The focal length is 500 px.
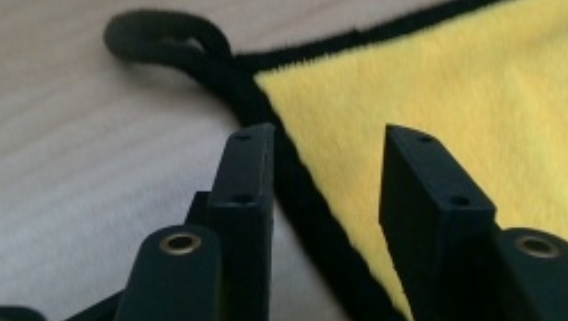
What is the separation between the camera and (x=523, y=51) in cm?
16.3

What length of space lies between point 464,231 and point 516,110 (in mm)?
87

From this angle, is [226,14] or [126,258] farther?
[226,14]

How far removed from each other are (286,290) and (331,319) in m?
0.013

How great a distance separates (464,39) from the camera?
16.2 centimetres

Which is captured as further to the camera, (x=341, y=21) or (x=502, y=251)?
(x=341, y=21)

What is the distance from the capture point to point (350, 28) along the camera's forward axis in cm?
16.8

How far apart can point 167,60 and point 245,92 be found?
2.7 cm

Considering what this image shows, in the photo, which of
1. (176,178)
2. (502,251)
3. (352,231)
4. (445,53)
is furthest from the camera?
(445,53)

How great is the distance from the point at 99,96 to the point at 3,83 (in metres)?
0.027

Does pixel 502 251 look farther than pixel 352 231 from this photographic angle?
No

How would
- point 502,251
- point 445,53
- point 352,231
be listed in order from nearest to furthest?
point 502,251 < point 352,231 < point 445,53

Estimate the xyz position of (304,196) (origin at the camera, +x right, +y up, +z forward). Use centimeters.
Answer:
(0.5, -0.8, 11.5)

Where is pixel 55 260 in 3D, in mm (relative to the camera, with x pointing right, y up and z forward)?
(-54, -24, 118)

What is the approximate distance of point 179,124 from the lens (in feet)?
0.460

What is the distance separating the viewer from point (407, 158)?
88mm

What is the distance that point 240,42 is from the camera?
158mm

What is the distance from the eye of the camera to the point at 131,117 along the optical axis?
139 mm

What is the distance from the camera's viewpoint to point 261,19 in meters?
0.164

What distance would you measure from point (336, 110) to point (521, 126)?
0.180ft

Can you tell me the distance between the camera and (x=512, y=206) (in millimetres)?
125

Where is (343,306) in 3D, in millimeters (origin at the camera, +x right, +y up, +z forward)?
(13, -32, 112)
